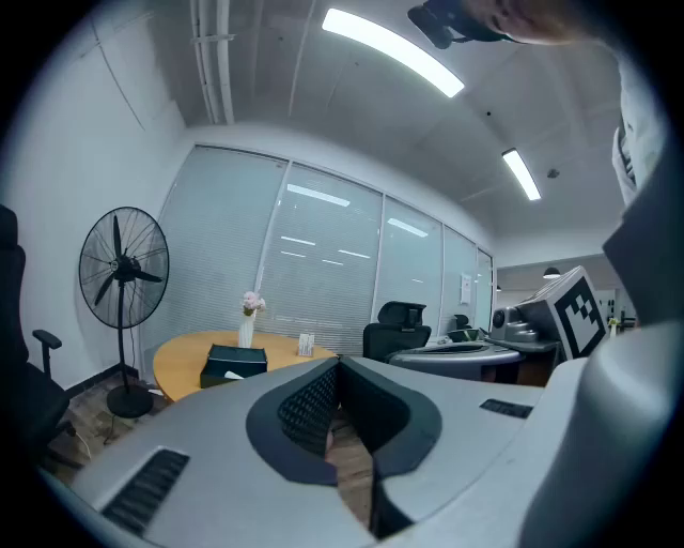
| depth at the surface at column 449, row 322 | 2.034 m |
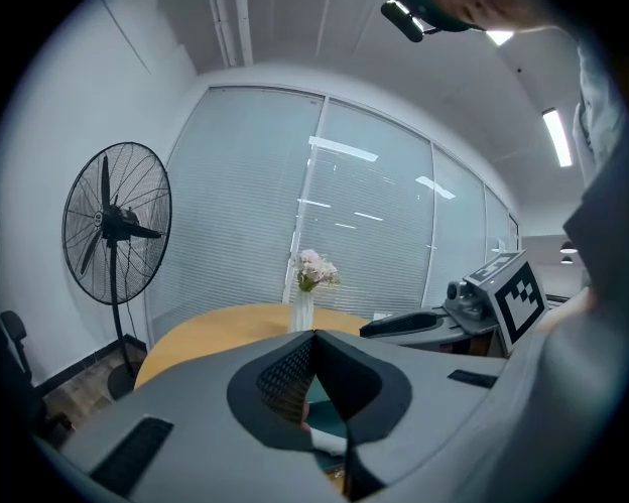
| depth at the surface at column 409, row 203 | 1.057 m |
